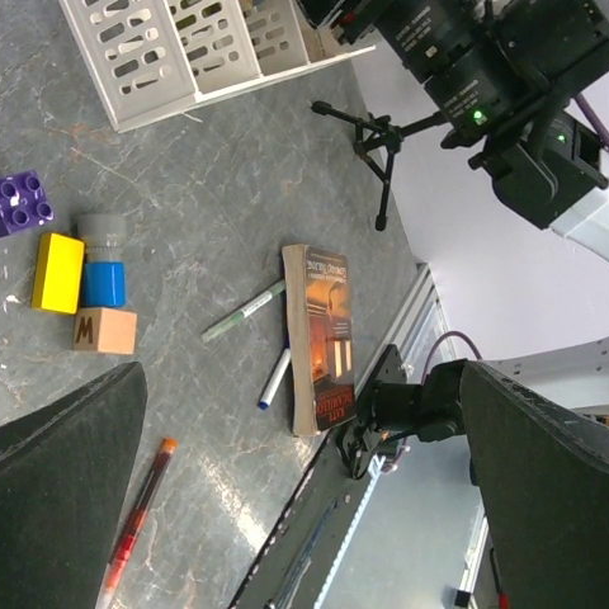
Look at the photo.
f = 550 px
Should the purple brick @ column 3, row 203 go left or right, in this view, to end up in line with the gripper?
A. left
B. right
B
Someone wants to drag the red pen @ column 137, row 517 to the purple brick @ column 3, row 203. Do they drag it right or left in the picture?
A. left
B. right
A
